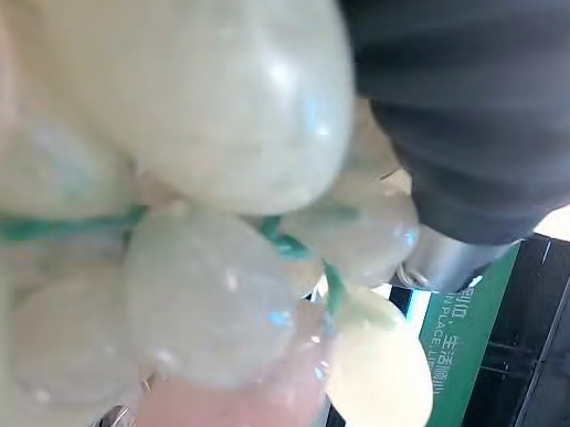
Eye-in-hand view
Work out how far pixel [445, 275] is from the camera's viewpoint. Roughly is fine. Its depth is about 0.09 m.
How much distance separates the camera from pixel [161, 355]? Roughly is fine. About 0.06 m.
Is pixel [51, 214] out past 0.04 m from the camera? True or false? true
Based on this photo, what's the distance between pixel [445, 275] and pixel [161, 355]? Roughly is fine. Estimated: 0.08 m.
Distance of pixel [85, 361] from the lens? Roughly is fine. It's roughly 0.06 m from the lens.
How far does the camera sit from pixel [472, 33]? Roughly is fine. The camera is 0.05 m from pixel [472, 33].
Along the viewing direction, how far away is pixel [424, 138]? Roughly is fine. Close to 0.07 m.
What's the distance from my viewpoint to pixel [75, 423]? Roughly is fine. The camera is 0.06 m from pixel [75, 423].
